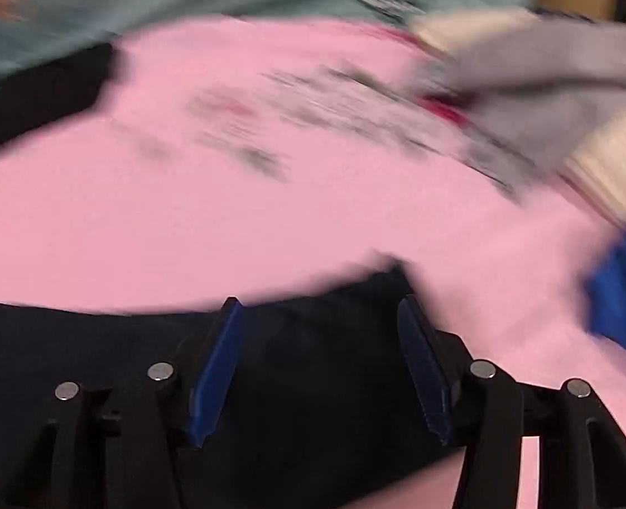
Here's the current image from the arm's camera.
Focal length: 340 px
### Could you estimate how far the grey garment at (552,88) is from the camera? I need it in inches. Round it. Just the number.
12

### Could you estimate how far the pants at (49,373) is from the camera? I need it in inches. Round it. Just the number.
7

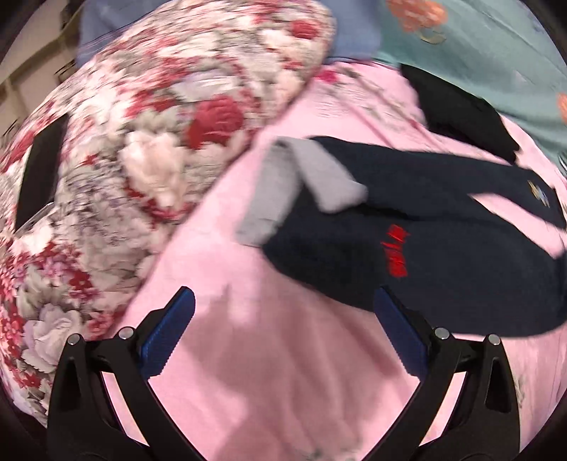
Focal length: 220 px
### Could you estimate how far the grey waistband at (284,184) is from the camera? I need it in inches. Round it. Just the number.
8

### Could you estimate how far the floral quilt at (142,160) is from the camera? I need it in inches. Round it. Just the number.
6

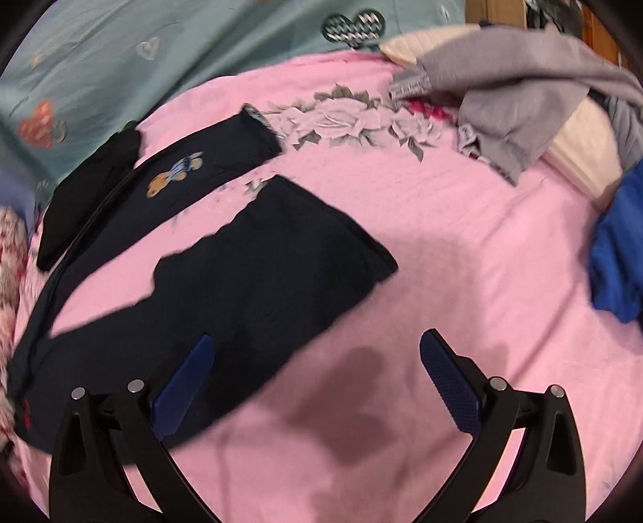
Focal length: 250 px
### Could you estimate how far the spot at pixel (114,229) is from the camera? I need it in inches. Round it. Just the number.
9

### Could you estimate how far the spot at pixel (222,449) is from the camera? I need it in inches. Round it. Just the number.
4

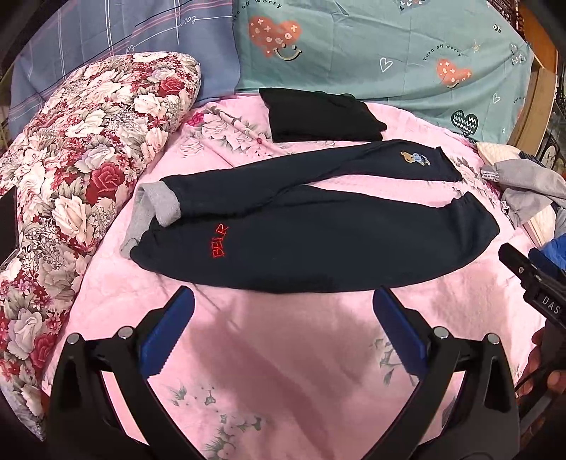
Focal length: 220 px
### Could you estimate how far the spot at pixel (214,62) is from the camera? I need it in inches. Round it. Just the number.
18

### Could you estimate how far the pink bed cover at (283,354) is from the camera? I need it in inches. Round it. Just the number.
7

